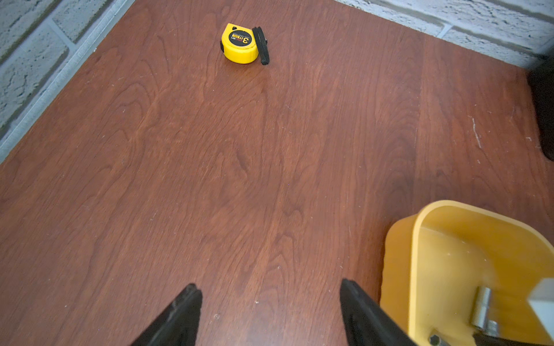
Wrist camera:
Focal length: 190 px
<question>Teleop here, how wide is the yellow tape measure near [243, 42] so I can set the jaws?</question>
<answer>About 7.2 cm.</answer>
